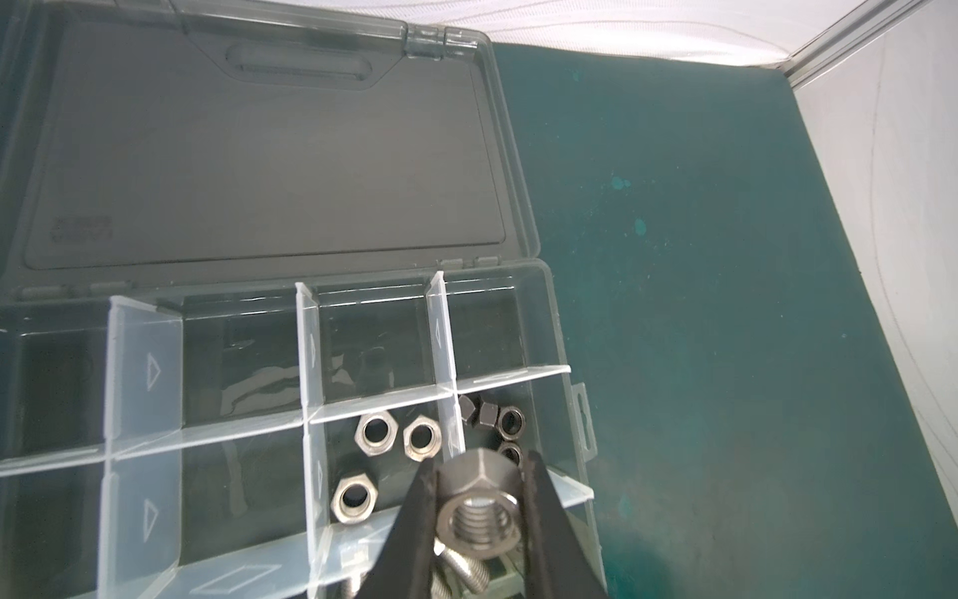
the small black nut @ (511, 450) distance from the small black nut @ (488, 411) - 3 centimeters
